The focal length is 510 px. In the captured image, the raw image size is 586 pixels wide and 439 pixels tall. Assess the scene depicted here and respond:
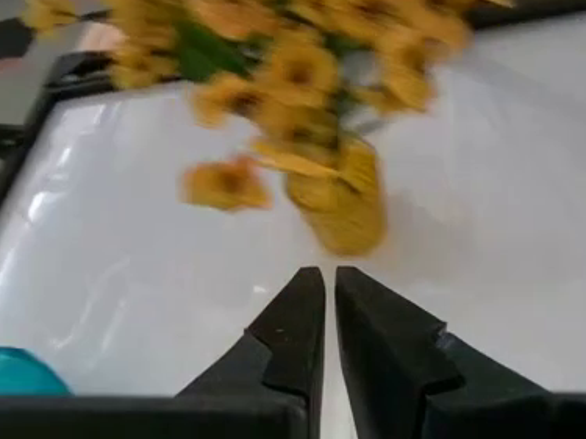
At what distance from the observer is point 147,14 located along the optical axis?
0.759 feet

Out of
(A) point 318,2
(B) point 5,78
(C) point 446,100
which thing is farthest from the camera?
(B) point 5,78

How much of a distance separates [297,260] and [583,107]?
0.275m

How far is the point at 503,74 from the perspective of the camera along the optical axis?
478 mm

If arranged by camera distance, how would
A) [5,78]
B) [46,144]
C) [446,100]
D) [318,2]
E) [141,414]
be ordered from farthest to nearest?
[5,78], [46,144], [446,100], [318,2], [141,414]

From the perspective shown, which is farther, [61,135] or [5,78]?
[5,78]

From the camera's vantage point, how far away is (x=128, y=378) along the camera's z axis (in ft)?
1.347

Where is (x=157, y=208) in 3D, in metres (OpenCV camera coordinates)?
(-0.138, -0.011, 0.511)

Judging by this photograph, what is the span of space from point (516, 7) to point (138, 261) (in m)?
0.450

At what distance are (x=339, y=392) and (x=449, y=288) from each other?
110 mm

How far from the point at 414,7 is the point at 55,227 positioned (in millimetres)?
478

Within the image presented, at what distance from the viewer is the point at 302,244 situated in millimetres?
436

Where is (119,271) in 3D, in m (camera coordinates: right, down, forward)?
(-0.166, 0.049, 0.479)

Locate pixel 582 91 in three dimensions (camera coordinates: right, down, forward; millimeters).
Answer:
(249, -111, 439)

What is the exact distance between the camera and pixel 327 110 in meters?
0.218

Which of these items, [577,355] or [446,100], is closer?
[577,355]

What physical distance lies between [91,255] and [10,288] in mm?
94

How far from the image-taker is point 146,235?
0.496 metres

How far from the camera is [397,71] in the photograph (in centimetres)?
18.4

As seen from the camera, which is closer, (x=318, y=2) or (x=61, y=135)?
(x=318, y=2)

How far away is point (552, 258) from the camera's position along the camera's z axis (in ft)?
1.202

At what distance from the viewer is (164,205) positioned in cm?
51.1

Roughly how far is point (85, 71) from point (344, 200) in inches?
19.32
